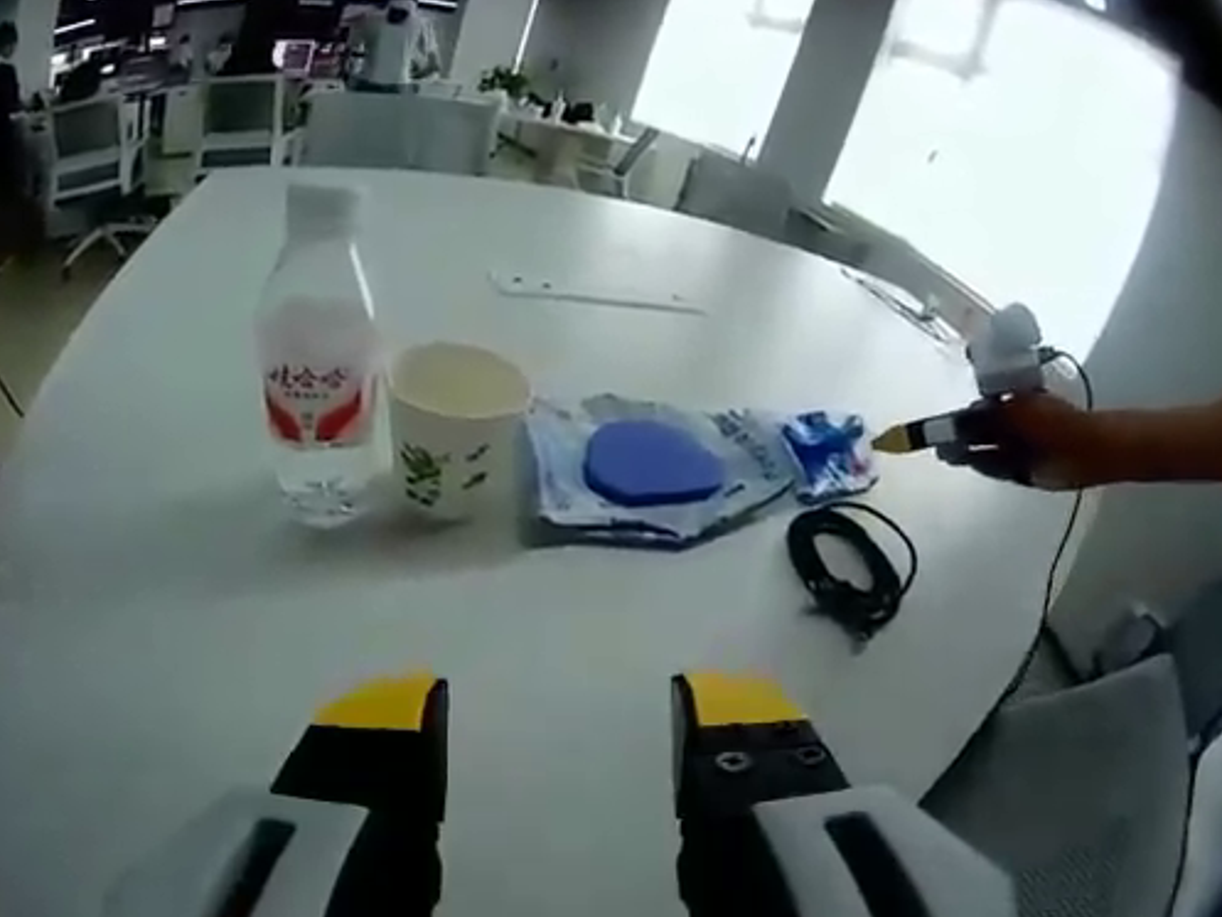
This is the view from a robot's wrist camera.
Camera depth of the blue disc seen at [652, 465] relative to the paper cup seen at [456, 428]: farther.
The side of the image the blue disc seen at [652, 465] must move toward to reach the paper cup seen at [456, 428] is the left.
